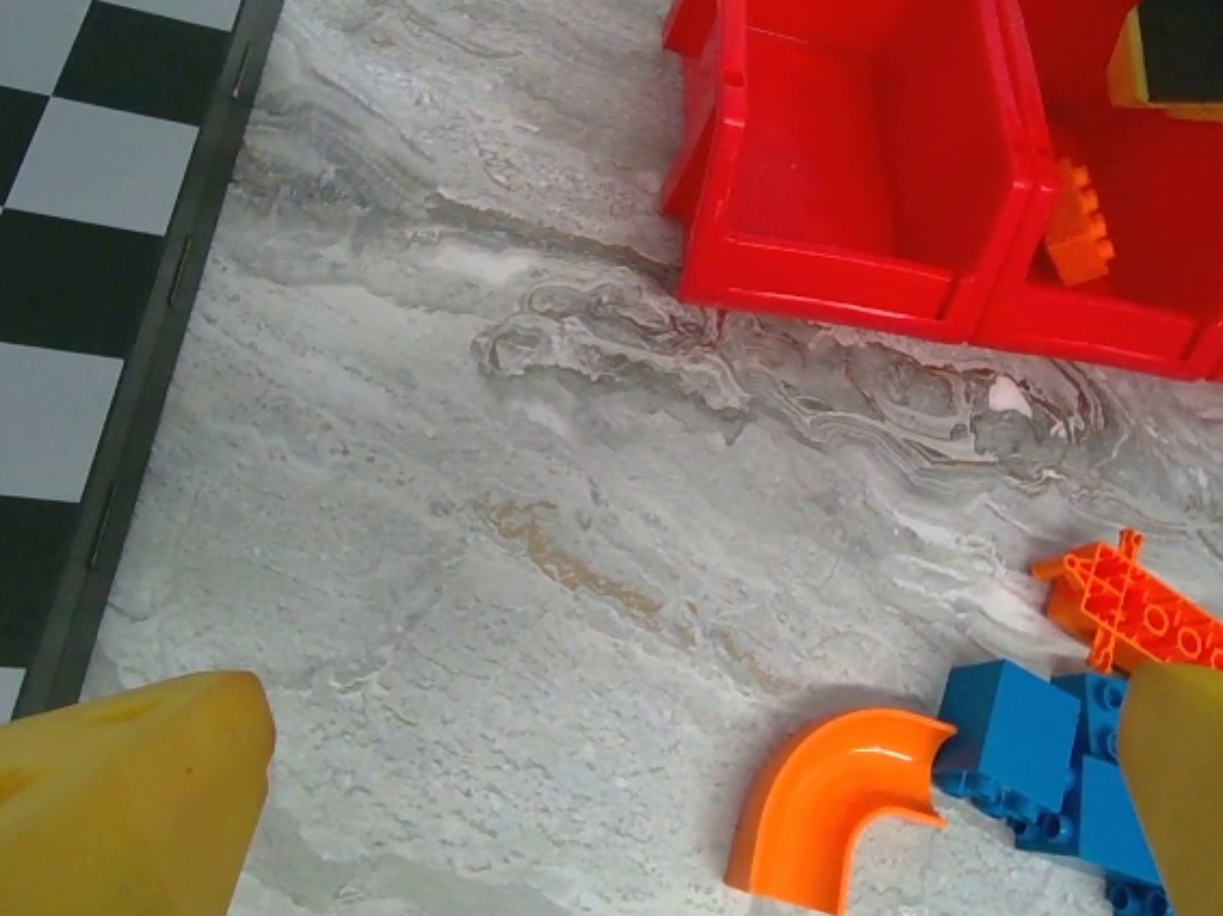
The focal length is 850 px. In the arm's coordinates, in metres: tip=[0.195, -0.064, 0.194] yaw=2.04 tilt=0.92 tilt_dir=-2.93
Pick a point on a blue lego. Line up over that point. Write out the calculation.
Blue lego: at (1098, 830)
Spot straight below the gripper: (497, 761)
Error right in the image ~ 0.189 m
Error up in the image ~ -0.019 m
Image right, in the arm's axes = (cos(yaw), sin(yaw)) = (cos(2.04), sin(2.04)) = (-0.452, 0.892)
Image up, in the arm's axes = (-sin(yaw), cos(yaw)) = (-0.892, -0.452)
Move = error right * image right + error up * image up = 0.189 * (-0.452, 0.892) + (-0.019) * (-0.892, -0.452) = (-0.068, 0.177) m
Target = tip + move = (0.195, -0.064) + (-0.068, 0.177) = (0.127, 0.113) m
Length of the move = sqrt((-0.068)**2 + 0.177**2) = 0.190 m
Lined up before moving (within 0.02 m)? 0.190 >= 0.02, so no
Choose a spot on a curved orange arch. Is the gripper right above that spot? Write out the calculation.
Curved orange arch: at (858, 765)
Spot straight below the gripper: (497, 761)
Error right in the image ~ 0.114 m
Error up in the image ~ 0.000 m
Image right, in the arm's axes = (cos(yaw), sin(yaw)) = (cos(2.04), sin(2.04)) = (-0.452, 0.892)
Image up, in the arm's axes = (-sin(yaw), cos(yaw)) = (-0.892, -0.452)
Move = error right * image right + error up * image up = 0.114 * (-0.452, 0.892) + 0.000 * (-0.892, -0.452) = (-0.052, 0.102) m
Target = tip + move = (0.195, -0.064) + (-0.052, 0.102) = (0.143, 0.038) m
Length of the move = sqrt((-0.052)**2 + 0.102**2) = 0.114 m
Lined up (within 0.02 m)? 0.114 >= 0.02, so no
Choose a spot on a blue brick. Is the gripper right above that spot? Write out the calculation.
Blue brick: at (1007, 754)
Spot straight below the gripper: (497, 761)
Error right in the image ~ 0.158 m
Error up in the image ~ 0.003 m
Image right, in the arm's axes = (cos(yaw), sin(yaw)) = (cos(2.04), sin(2.04)) = (-0.452, 0.892)
Image up, in the arm's axes = (-sin(yaw), cos(yaw)) = (-0.892, -0.452)
Move = error right * image right + error up * image up = 0.158 * (-0.452, 0.892) + 0.003 * (-0.892, -0.452) = (-0.074, 0.140) m
Target = tip + move = (0.195, -0.064) + (-0.074, 0.140) = (0.121, 0.076) m
Length of the move = sqrt((-0.074)**2 + 0.140**2) = 0.158 m
Lined up (within 0.02 m)? 0.158 >= 0.02, so no
